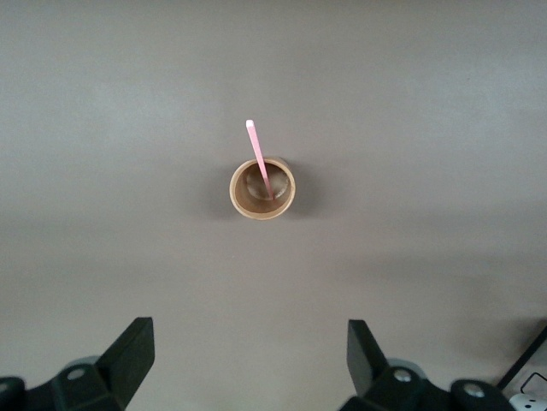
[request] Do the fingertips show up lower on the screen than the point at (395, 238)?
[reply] yes
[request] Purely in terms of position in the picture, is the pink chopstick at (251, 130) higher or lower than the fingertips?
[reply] higher
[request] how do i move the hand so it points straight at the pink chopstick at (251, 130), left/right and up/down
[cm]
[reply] 1.2 to the left, 11.6 up
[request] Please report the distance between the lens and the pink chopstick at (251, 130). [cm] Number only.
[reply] 33.6
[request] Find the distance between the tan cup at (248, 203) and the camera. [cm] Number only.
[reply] 46.3
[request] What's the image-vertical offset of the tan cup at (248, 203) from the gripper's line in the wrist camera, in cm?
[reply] 3.0 up
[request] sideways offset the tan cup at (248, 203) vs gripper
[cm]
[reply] 2.4 to the left
